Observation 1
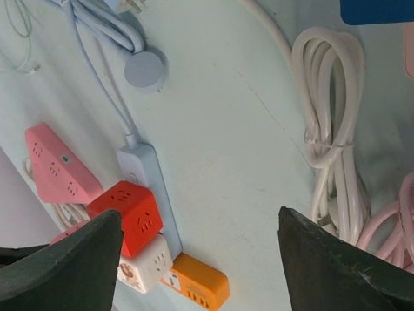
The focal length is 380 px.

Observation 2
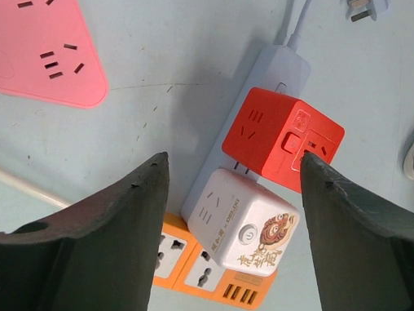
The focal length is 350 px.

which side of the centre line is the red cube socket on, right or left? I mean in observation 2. Right
